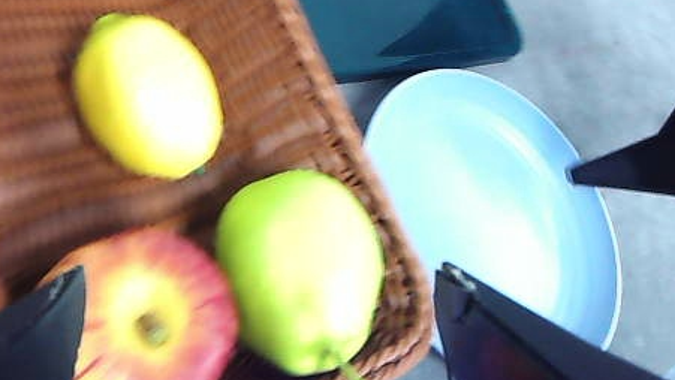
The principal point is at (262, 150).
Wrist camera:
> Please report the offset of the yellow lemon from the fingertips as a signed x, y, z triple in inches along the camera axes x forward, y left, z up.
(5.9, 1.9, 2.0)
